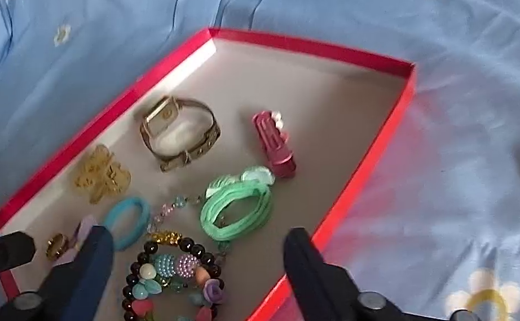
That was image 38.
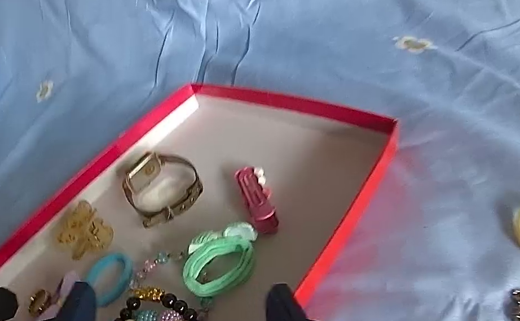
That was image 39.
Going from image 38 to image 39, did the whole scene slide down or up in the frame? down
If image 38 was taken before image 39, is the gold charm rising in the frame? no
